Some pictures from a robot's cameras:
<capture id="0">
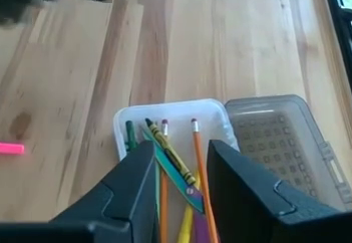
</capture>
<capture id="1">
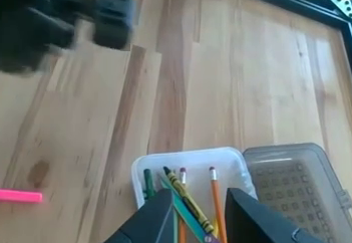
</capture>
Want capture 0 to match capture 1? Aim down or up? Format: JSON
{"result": "up"}
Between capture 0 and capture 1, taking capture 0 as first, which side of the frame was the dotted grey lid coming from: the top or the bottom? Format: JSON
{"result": "the top"}
